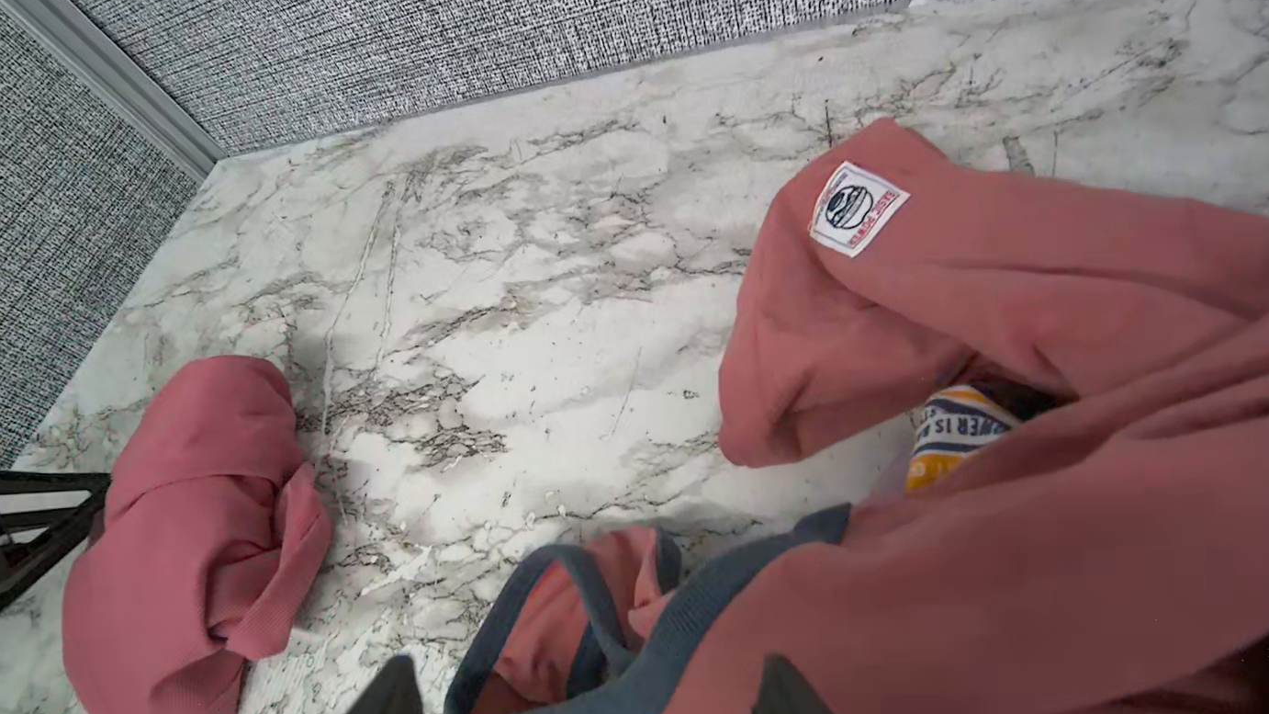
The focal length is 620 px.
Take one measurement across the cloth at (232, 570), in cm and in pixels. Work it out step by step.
Physical size: about 12.6 cm
Edges: (105, 513), (302, 602)
Apparent size = sqrt((302 - 105)^2 + (602 - 513)^2) = 216 px
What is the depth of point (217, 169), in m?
0.734
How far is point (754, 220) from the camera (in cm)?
37.6
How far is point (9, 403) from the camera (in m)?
0.623
